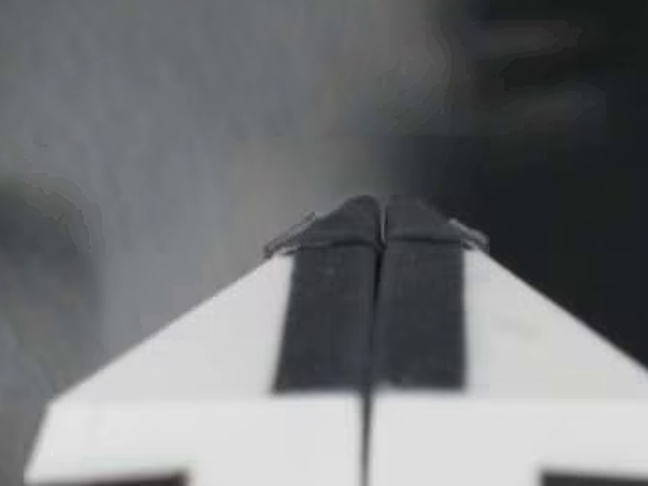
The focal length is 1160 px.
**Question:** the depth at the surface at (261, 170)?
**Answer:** 361 mm.

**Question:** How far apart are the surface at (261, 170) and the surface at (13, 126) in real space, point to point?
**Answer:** Roughly 95 mm in a straight line.

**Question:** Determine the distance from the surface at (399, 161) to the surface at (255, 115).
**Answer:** Just about 52 mm.

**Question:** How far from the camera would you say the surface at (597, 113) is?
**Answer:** It's roughly 328 mm from the lens.

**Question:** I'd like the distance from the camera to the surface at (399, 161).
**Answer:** Roughly 345 mm.

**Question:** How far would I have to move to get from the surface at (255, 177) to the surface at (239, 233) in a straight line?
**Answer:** Straight line: 19 mm.

